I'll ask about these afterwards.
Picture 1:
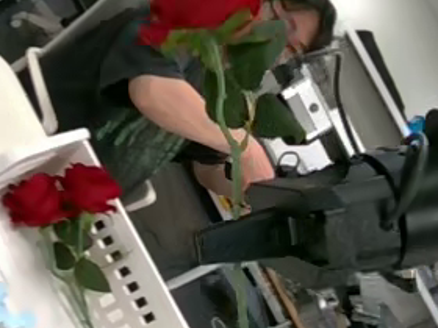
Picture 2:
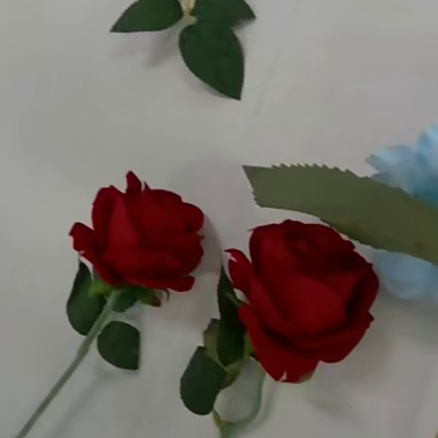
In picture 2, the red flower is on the right.
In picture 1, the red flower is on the left.
